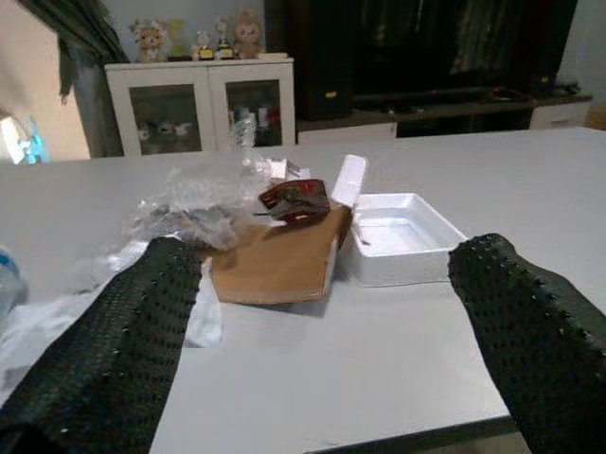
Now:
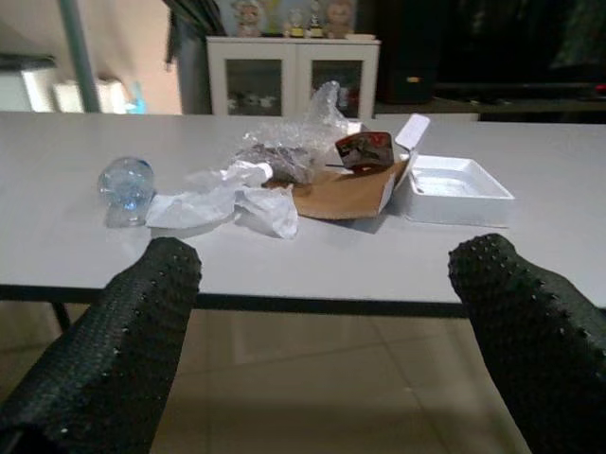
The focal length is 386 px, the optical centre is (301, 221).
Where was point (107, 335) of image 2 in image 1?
on the gripper
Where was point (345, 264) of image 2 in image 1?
[299, 367]
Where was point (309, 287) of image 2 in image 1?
[259, 417]
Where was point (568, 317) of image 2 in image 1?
on the gripper
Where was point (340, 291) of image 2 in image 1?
[300, 417]
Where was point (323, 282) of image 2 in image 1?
[276, 404]
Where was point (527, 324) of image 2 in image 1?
on the gripper
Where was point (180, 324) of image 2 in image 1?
on the gripper
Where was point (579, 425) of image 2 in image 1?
on the gripper
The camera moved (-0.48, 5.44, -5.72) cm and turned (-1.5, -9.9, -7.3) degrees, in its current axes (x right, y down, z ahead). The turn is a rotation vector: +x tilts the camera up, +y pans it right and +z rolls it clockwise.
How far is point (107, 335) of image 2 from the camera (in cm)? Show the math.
Match in image 1: it moves with the camera, so can't triangulate
Depth ≈ 6.2 cm
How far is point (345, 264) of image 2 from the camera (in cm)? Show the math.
Match in image 1: (299, 367)
Lens distortion: small
With the camera's turn undone = (299, 367) rotated by (1.5, 9.9, 7.3) degrees = (348, 360)
Disparity in y = 360 − 264 = 96 px
Pixels from centre = 360 − 221 = 139 px
Depth = (focal length × move down − pixels from centre × move ahead) / disparity = (386 × 5.44 − 139 × (-5.72)) / 96 = (2099.84 − (-795.08)) / 96 = 2894.92 / 96 = 30.2 cm
